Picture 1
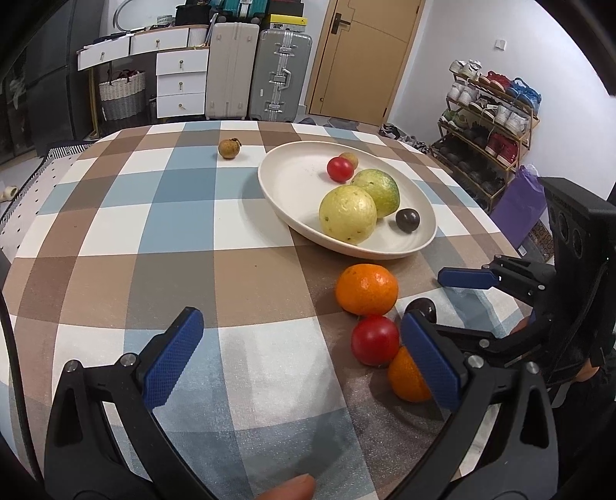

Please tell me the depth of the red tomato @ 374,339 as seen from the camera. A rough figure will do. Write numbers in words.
twelve centimetres
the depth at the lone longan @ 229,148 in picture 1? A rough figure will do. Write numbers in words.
twenty-six centimetres
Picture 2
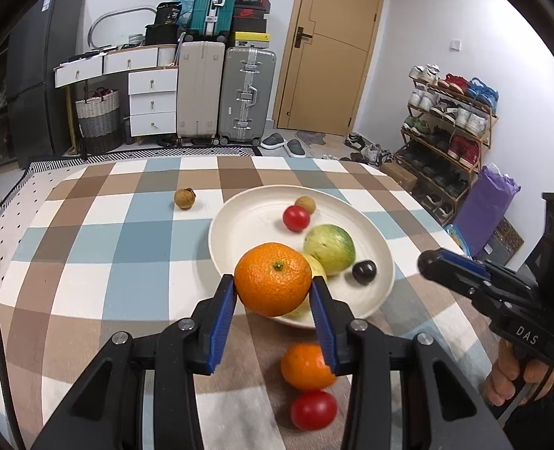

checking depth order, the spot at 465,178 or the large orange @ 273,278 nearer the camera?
the large orange @ 273,278
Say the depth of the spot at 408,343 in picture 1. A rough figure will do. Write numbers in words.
ten centimetres
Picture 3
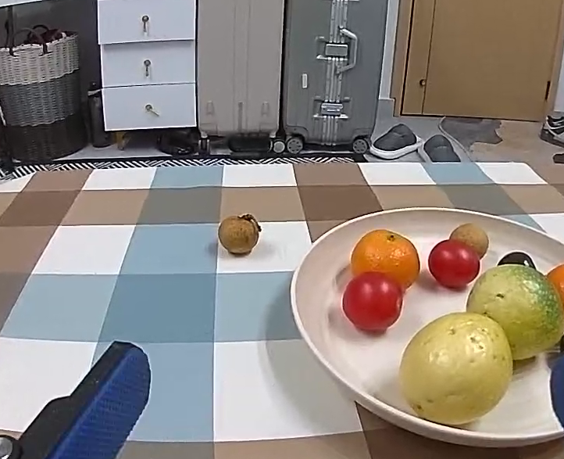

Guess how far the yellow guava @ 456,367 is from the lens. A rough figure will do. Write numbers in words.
seventeen centimetres
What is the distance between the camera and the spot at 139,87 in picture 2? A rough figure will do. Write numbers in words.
one hundred seven centimetres
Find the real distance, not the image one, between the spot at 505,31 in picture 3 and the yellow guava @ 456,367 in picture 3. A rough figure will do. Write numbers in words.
two hundred thirty-three centimetres
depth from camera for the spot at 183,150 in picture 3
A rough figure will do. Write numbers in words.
one hundred seventy centimetres
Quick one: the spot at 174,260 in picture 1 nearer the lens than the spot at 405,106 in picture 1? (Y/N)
Y
